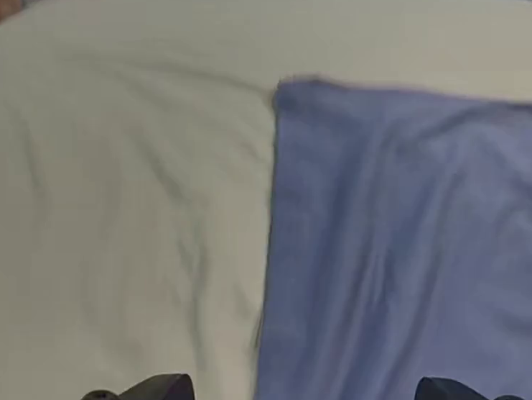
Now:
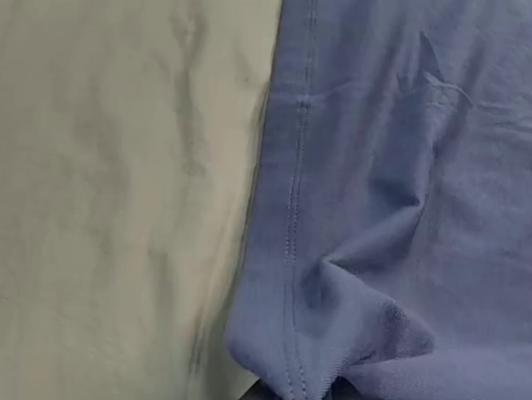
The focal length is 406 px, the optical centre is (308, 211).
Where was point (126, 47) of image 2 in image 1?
[141, 272]
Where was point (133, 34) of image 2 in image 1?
[146, 258]
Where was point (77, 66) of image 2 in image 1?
[99, 287]
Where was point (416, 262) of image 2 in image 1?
out of view
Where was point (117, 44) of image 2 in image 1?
[133, 267]
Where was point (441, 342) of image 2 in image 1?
out of view
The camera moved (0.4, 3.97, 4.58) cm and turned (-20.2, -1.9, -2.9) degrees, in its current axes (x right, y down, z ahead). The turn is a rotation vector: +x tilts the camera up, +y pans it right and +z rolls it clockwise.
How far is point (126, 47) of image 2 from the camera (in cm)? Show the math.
Match in image 1: (141, 272)
Lens distortion: too large to triangulate
Depth by eye ≈ 21.0 cm
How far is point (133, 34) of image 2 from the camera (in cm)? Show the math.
Match in image 1: (146, 258)
Lens distortion: too large to triangulate
Depth by eye ≈ 21.5 cm
